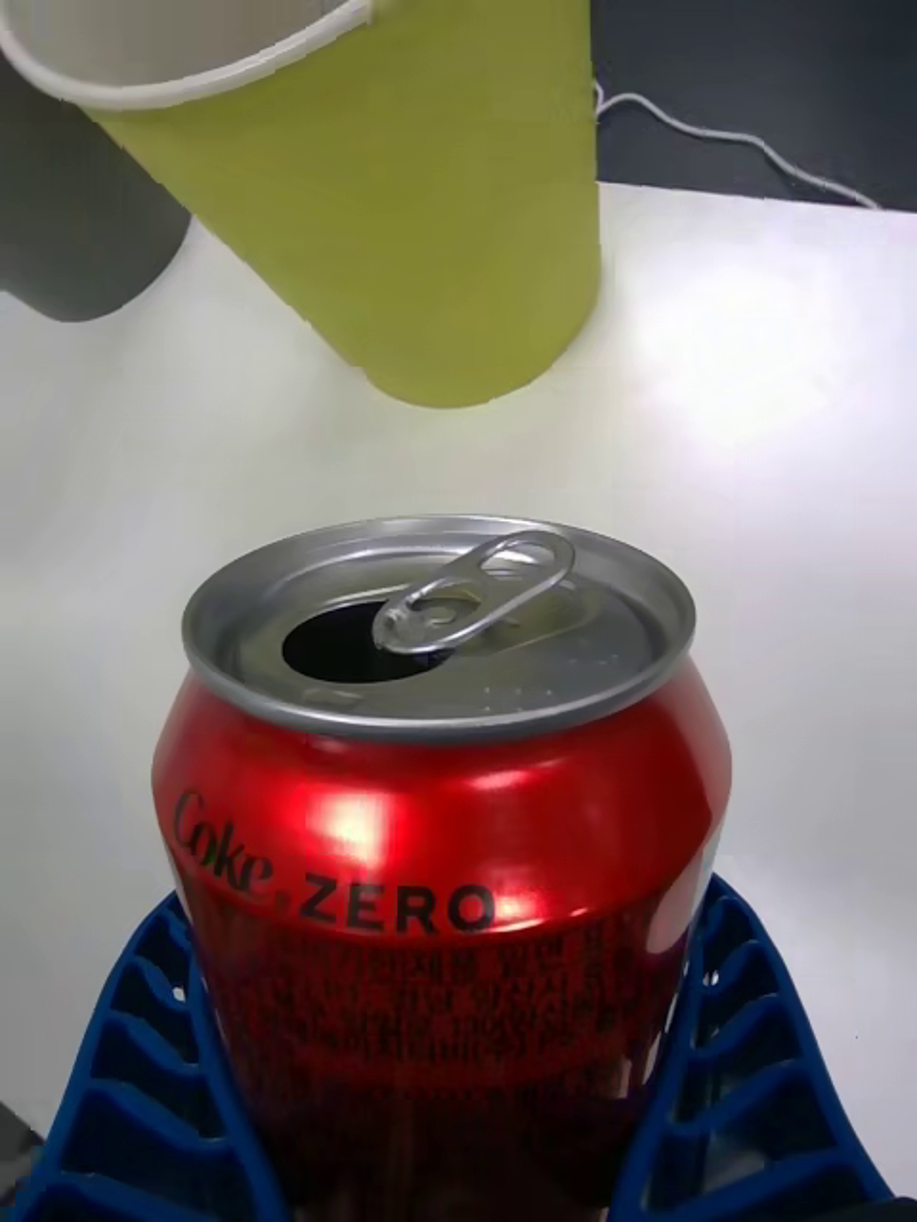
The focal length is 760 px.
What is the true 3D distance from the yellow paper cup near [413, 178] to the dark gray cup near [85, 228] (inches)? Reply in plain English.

Around 12.7 in, point to point.

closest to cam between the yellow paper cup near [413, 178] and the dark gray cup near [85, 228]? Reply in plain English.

The nearer one is the yellow paper cup.

